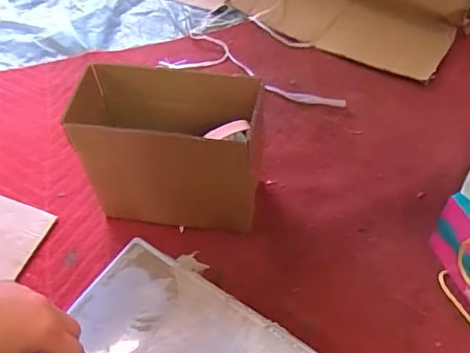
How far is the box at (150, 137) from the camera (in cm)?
83.3
